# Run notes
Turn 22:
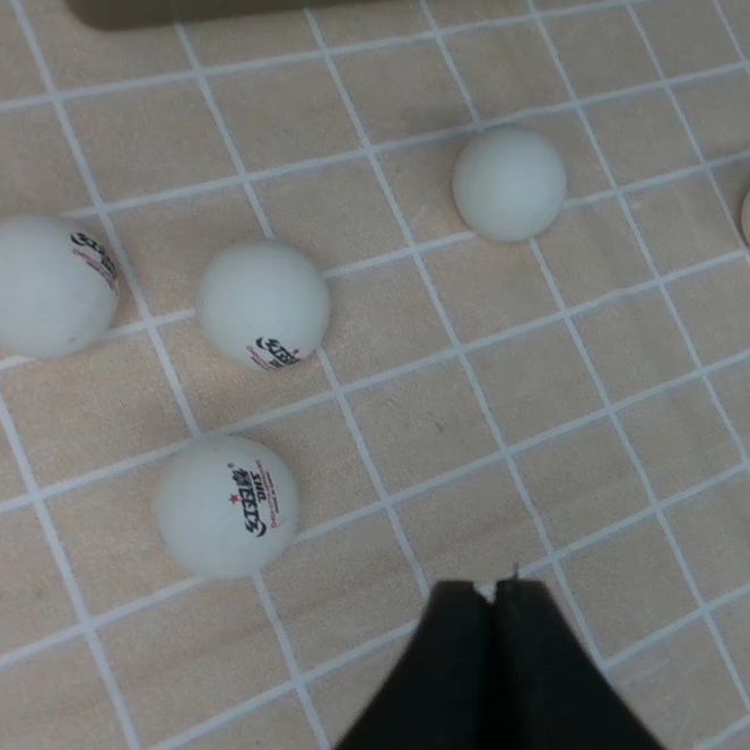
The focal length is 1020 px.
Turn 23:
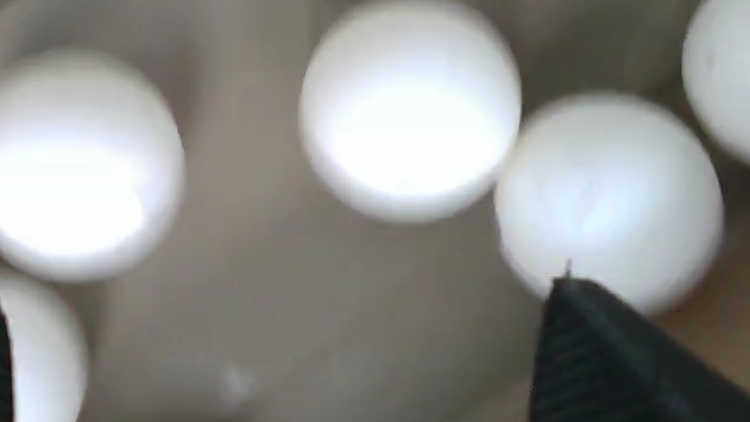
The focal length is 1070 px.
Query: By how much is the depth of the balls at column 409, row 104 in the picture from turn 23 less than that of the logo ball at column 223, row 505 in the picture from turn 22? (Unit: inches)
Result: 3.4 in
